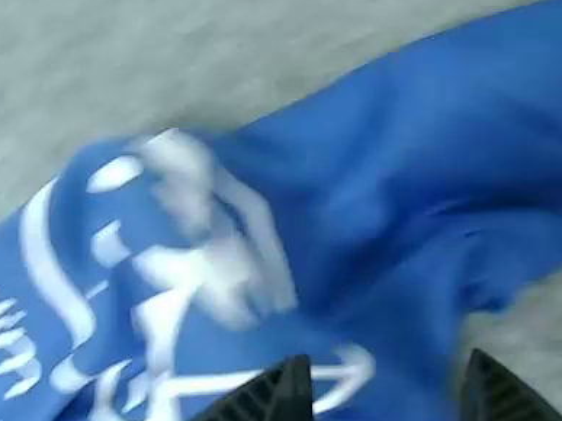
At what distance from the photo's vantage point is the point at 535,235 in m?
0.204

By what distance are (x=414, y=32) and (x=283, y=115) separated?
55 mm

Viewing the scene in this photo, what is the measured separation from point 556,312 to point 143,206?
0.140m

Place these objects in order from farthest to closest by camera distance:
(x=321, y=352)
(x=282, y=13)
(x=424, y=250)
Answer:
(x=282, y=13)
(x=424, y=250)
(x=321, y=352)

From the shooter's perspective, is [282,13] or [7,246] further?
[282,13]

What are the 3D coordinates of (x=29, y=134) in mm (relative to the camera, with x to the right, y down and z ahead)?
(-96, -29, 269)

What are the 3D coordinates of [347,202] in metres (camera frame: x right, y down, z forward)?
(0.021, -0.003, 0.211)

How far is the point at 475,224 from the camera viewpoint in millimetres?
204

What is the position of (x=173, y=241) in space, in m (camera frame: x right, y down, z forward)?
(-0.028, 0.008, 0.176)

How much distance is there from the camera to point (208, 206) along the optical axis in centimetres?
20.8

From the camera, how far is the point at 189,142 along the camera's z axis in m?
0.223

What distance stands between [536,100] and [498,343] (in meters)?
0.083

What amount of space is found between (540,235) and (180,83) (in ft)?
0.466

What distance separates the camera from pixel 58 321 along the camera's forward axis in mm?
213

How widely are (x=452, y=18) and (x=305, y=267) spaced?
10.2 centimetres

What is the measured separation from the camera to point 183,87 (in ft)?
0.837

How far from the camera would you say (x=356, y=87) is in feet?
0.699

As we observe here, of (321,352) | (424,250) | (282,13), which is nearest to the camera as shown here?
(321,352)

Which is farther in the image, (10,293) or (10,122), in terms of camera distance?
(10,122)

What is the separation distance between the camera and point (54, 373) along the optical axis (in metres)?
0.197

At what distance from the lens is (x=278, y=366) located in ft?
0.391

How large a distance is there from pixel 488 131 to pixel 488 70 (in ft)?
0.058
